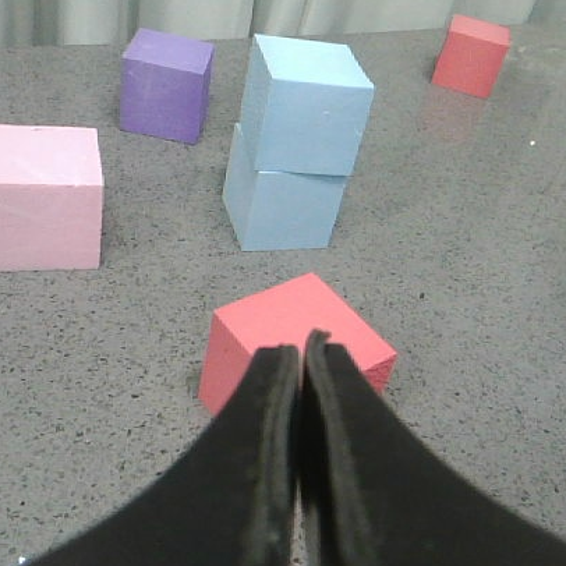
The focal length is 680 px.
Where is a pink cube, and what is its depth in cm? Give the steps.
Pixel: (39, 174)
Endpoints: (38, 126), (38, 269)
Apparent size = 269 - 126 = 143 px
True size ≈ 8.2 cm
Depth = focal length × true size / apparent size = 680 × 8.2 / 143 = 39.0 cm
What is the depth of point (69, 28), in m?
0.63
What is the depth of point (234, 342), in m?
0.30
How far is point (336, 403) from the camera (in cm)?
9.5
